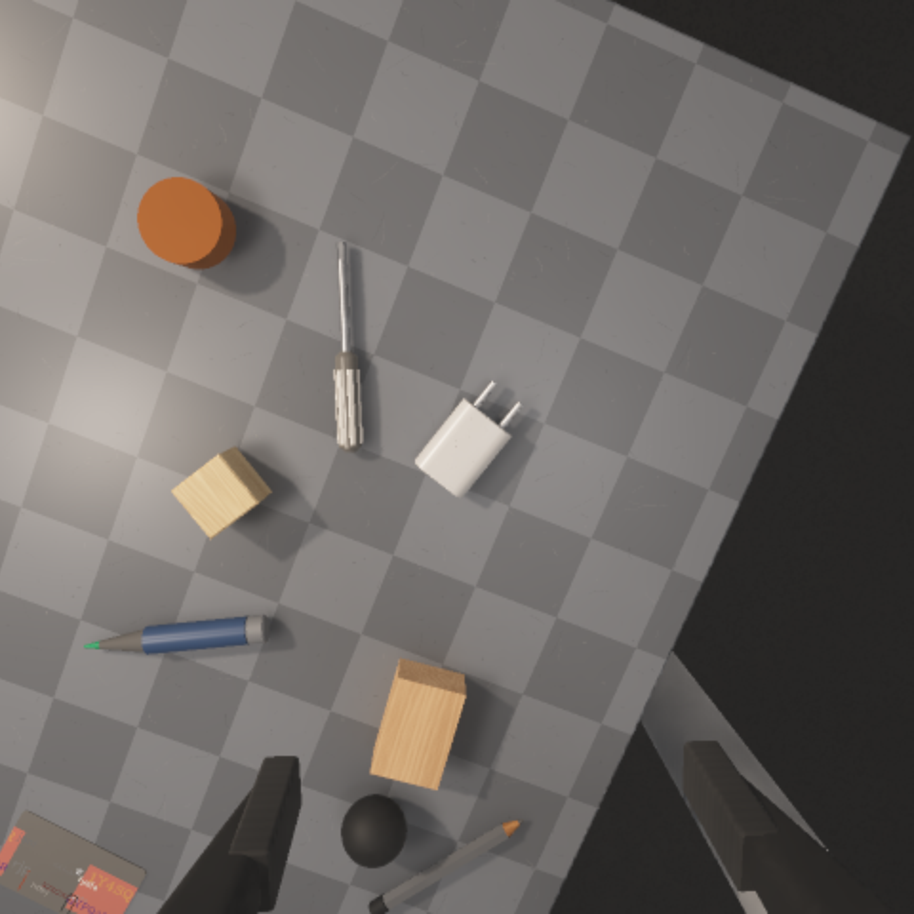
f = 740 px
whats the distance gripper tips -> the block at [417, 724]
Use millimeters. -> 307 mm
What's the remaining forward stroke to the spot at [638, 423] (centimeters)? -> 30 cm
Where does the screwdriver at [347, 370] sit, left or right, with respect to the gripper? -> left
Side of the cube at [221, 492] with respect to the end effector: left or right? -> left
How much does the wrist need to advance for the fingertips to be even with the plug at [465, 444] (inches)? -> 11 in
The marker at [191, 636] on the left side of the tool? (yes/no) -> yes
